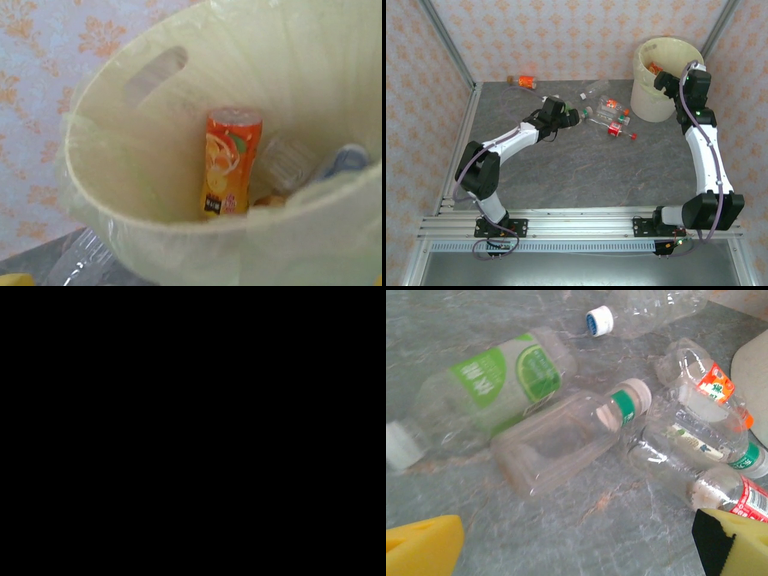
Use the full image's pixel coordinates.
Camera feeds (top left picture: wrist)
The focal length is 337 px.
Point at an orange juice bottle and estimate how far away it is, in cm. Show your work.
Location: (229, 162)
Edge pixels: (227, 214), (235, 109)
Size in pixels = √((235 − 227)² + (214 − 109)²) = 105 px
Actual size ≈ 12.4 cm
Depth = focal length × actual size / size in pixels = 337 × 12.4 / 105 = 39.8 cm
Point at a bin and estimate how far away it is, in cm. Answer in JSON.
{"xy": [182, 218], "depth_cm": 39.0}
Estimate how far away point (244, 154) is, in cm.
37.4
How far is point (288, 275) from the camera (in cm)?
16.7
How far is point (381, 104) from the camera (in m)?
0.299
